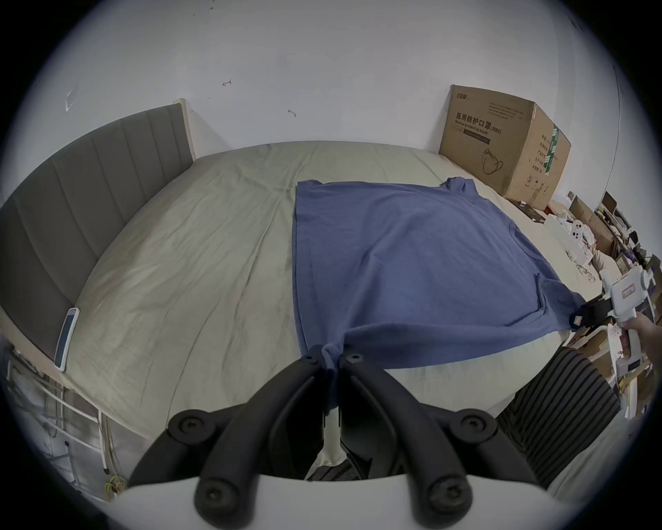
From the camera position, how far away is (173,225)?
0.37 m

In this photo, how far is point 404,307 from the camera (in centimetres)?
23.0

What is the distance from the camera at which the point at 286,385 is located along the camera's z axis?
6.8 cm

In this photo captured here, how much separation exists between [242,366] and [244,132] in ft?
3.69

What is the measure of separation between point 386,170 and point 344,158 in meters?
0.18

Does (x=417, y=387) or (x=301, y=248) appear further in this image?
(x=301, y=248)

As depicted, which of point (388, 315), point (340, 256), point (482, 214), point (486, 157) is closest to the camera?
point (388, 315)

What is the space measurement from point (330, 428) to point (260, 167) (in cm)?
72.3

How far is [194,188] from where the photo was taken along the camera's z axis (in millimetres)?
511

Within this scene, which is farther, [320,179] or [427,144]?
[427,144]

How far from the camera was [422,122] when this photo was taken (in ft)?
2.95

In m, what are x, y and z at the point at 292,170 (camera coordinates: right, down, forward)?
(-0.122, -0.305, 0.571)

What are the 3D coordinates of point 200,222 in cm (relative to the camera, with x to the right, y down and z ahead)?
(-29.1, -9.6, 36.9)

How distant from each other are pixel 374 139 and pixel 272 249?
1034 millimetres

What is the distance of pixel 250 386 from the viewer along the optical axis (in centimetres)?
16.8

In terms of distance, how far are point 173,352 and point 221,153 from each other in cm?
106.8

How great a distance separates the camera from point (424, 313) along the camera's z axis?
0.23 m

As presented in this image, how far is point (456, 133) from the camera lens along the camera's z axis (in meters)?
0.83

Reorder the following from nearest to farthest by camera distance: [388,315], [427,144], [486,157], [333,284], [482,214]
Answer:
1. [388,315]
2. [333,284]
3. [482,214]
4. [486,157]
5. [427,144]

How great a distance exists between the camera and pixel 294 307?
0.780 feet

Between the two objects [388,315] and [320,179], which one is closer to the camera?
[388,315]

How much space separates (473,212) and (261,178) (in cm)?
61.8

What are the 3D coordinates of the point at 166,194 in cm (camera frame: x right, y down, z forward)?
(-59.7, -25.8, 51.2)
